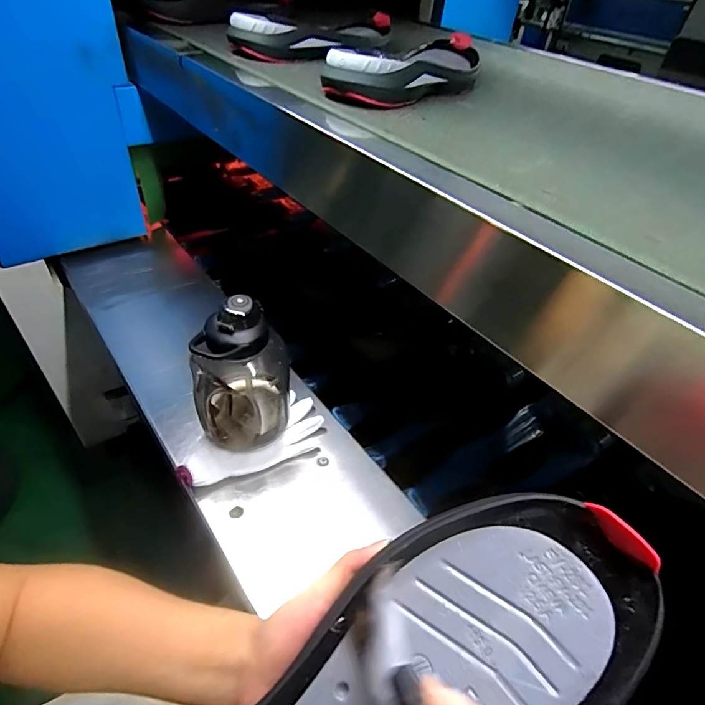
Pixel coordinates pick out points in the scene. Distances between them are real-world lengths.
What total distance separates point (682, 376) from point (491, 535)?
0.470m

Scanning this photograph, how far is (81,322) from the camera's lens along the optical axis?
108.6 centimetres

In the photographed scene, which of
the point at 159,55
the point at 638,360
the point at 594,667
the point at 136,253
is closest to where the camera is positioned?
the point at 594,667

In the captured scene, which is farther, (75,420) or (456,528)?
(75,420)

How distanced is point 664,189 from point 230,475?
58.2cm

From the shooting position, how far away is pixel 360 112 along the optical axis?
512 mm

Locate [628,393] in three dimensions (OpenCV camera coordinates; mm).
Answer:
(386, 57, 619)

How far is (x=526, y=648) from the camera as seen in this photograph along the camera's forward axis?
231mm

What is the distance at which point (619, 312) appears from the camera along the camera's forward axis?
60.2cm

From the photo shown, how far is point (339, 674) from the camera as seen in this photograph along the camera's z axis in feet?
0.785

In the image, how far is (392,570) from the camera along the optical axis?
0.842ft

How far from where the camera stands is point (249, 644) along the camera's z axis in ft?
0.879

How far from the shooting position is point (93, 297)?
0.852 meters

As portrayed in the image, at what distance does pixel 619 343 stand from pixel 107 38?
0.960 metres

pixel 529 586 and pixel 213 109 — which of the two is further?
pixel 213 109

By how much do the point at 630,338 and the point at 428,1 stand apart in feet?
3.242

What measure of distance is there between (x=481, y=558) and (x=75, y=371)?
1.218m

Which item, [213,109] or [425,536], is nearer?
[425,536]

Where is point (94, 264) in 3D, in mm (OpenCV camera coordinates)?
(-536, -183, 919)

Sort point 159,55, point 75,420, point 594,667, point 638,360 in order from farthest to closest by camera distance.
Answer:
point 75,420 → point 159,55 → point 638,360 → point 594,667

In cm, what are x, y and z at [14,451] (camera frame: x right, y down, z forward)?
(-99.3, 29.2, 129.7)

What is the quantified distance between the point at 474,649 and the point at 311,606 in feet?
0.309

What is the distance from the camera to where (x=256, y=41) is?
2.036 ft
